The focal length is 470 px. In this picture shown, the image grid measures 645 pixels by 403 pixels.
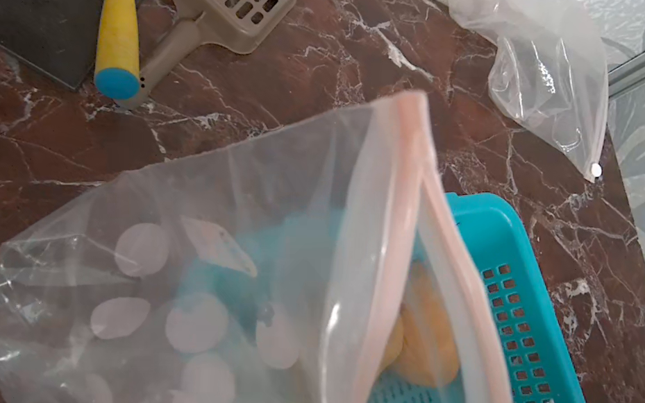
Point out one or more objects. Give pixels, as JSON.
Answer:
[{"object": "zipper bag", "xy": [189, 311]}]

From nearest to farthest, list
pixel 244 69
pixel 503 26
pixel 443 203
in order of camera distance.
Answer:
1. pixel 443 203
2. pixel 244 69
3. pixel 503 26

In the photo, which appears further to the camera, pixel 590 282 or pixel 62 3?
pixel 590 282

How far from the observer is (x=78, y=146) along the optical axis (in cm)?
31.0

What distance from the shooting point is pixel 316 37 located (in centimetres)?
45.0

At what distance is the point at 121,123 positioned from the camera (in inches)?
12.94

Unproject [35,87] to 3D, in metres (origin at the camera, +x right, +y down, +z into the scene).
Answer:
(-0.182, -0.068, 0.309)

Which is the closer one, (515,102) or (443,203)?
(443,203)

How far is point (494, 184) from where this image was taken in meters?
0.523

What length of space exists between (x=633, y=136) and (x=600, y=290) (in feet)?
1.061

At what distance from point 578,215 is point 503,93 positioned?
8.69 inches

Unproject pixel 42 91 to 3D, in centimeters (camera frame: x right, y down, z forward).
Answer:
(-17.8, -6.6, 31.0)

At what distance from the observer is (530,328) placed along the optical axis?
339 millimetres

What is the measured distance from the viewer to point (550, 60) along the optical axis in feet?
1.625

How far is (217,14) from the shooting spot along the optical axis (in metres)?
0.374

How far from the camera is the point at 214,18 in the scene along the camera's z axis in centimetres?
37.7

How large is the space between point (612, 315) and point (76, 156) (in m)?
0.601

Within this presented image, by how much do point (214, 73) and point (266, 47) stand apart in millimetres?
59
